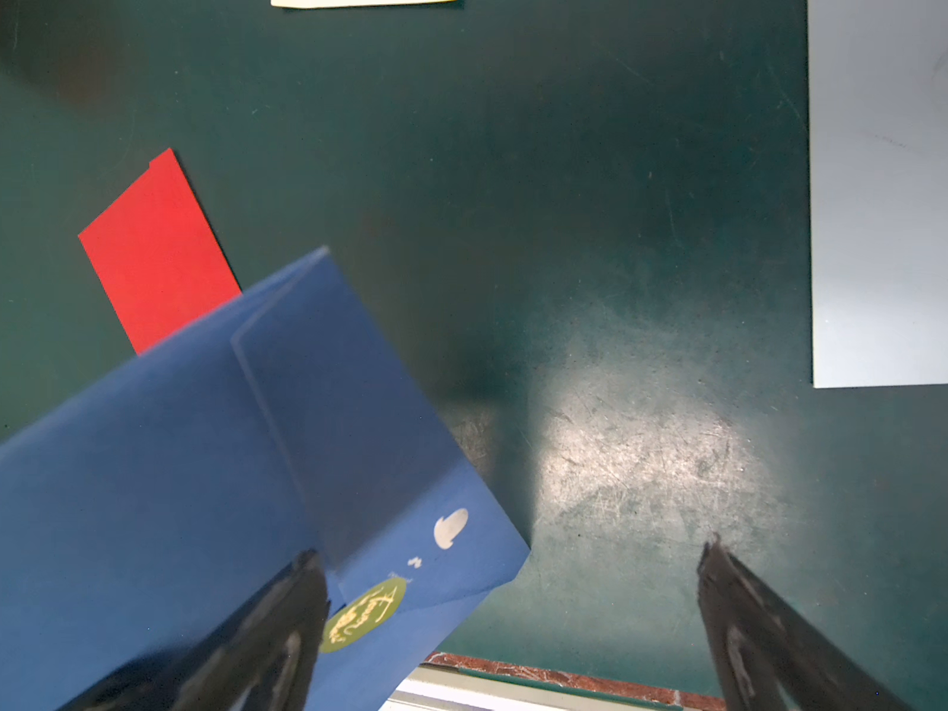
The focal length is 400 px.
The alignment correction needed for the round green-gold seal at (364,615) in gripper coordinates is 4.7 cm left and 4.3 cm down.
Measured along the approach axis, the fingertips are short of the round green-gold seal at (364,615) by 1.8 cm.
